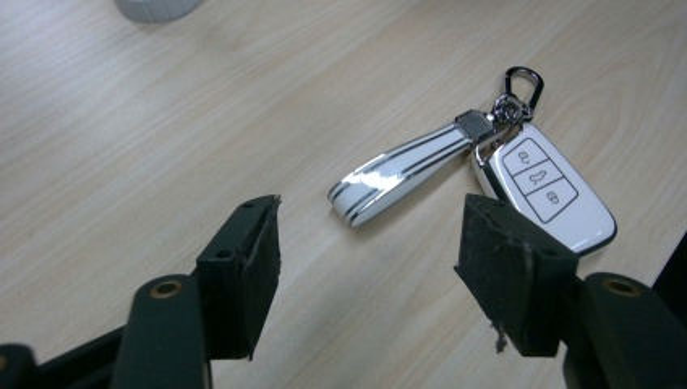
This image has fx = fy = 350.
- Out of the spot at (110, 114) and the spot at (28, 265), which one is the farther away?
- the spot at (110, 114)
- depth from camera for the spot at (86, 68)
- 20.8 cm
- Work out which of the spot at (509, 271) and the spot at (610, 213) is closer to the camera.
- the spot at (509, 271)
- please estimate depth for the spot at (640, 214)
- 16.4 cm
